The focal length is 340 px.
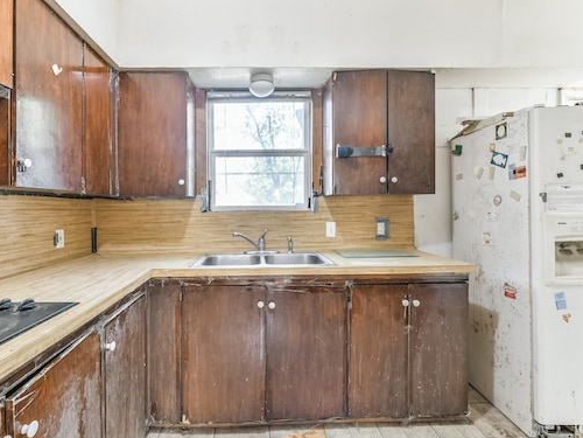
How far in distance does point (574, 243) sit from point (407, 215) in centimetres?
98

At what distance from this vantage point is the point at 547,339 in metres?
2.04

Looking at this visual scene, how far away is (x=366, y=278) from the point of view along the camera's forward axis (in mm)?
2036

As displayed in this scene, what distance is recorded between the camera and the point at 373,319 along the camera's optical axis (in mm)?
2042

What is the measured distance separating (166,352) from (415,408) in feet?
4.87

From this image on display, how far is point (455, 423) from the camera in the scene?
2.18 meters

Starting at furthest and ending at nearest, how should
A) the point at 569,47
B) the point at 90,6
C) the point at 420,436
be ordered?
the point at 569,47 → the point at 420,436 → the point at 90,6

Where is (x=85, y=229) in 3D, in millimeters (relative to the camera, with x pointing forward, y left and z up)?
(2356, 1507, -77)

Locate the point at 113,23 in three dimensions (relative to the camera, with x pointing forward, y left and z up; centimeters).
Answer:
(202, 112, 123)

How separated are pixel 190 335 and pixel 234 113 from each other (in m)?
1.67

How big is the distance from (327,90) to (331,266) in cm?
129

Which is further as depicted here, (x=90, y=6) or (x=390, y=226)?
(x=390, y=226)

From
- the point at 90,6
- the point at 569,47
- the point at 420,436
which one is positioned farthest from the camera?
the point at 569,47

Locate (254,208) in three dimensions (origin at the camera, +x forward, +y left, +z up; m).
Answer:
(2.62, 0.29, 0.08)

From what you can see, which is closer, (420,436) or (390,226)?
(420,436)

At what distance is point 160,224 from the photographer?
2539mm

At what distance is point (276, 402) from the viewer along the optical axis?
2.00 metres

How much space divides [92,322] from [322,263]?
1.41 meters

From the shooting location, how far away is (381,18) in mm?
2299

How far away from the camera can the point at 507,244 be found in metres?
2.20

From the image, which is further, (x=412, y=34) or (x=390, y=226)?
(x=390, y=226)

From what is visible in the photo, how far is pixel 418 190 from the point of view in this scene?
7.84ft

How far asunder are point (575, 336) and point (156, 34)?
307 centimetres
